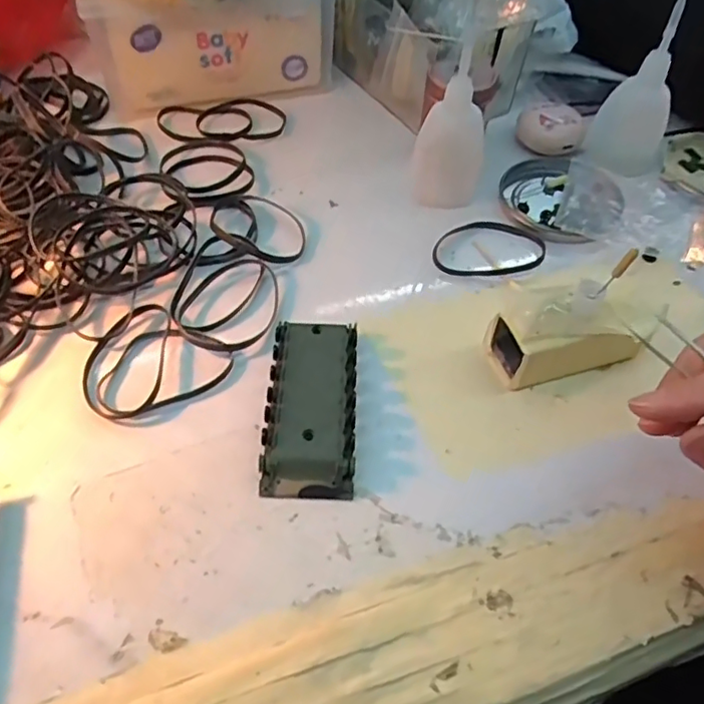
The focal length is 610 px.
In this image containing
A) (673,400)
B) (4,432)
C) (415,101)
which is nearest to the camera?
(673,400)

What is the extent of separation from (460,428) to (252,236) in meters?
0.186

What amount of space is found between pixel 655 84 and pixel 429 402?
263mm

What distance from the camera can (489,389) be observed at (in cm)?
31.9

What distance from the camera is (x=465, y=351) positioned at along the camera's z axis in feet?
1.102

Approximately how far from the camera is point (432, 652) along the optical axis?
0.781ft

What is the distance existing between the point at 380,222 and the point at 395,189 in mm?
34

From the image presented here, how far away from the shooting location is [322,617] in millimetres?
244

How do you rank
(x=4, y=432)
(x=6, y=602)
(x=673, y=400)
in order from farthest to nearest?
(x=4, y=432), (x=6, y=602), (x=673, y=400)

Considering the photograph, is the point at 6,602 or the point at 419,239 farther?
the point at 419,239

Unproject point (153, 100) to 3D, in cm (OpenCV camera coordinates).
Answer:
(-15.0, -19.1, 46.0)

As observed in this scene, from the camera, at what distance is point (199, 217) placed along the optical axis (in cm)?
39.0

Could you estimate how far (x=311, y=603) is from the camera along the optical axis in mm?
250

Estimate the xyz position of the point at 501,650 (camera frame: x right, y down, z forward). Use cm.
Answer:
(5.9, 11.7, 24.1)

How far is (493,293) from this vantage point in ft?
1.204

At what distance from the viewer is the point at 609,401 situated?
309mm

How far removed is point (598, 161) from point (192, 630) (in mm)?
386

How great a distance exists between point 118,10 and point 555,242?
327mm

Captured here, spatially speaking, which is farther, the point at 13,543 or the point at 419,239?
the point at 419,239

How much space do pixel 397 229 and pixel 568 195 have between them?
12.3 cm

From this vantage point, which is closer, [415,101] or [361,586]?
[361,586]

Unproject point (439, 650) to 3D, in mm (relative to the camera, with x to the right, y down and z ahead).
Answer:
(34, 116, 239)

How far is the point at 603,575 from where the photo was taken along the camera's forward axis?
26.1 centimetres
